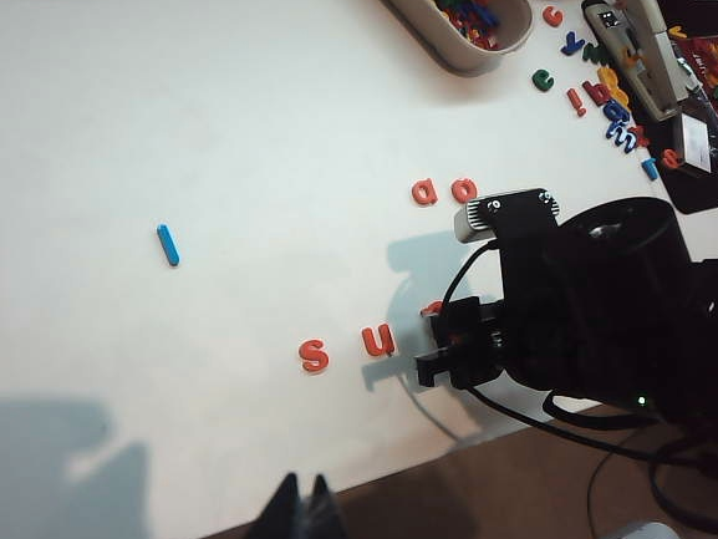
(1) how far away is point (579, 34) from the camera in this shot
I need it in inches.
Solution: 26.2 in
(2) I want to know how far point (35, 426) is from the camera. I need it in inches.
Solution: 14.0 in
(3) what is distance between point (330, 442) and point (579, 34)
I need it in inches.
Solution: 21.7 in
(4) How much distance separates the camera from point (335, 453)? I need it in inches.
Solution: 16.2 in
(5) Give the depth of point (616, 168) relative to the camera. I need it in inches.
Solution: 24.1 in
